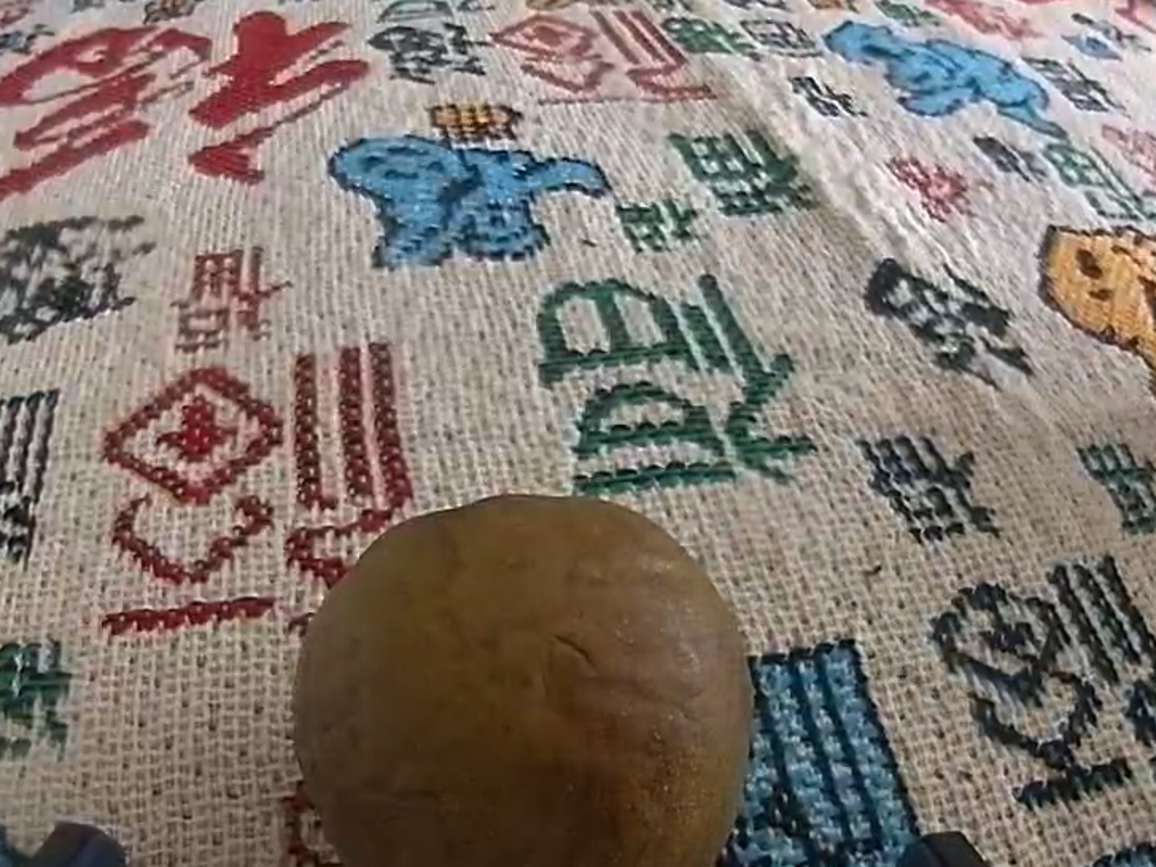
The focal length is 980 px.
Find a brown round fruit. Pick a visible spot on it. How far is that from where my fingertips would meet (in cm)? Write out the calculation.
Where the fingertips would meet: at (496, 822), depth: about 13.1 cm
Brown round fruit: at (525, 681), depth: about 8.3 cm
Ahead = object depth - fingertip depth = 8.3 - 13.1 = -4.8 cm
Right of the fingertips: about 0.3 cm
Down from the fingertips: about -2.5 cm
Total distance = sqrt(ahead^2 + right^2 + down^2) = sqrt((-4.8)^2 + 0.3^2 + (-2.5)^2) = 5.4 cm
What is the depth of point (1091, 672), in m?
0.128
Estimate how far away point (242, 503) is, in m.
0.150
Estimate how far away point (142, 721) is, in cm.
12.6
